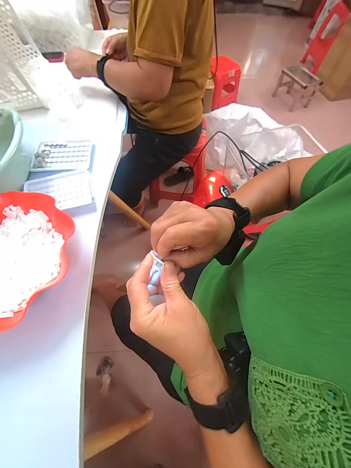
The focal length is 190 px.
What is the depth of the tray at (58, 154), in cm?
43.6
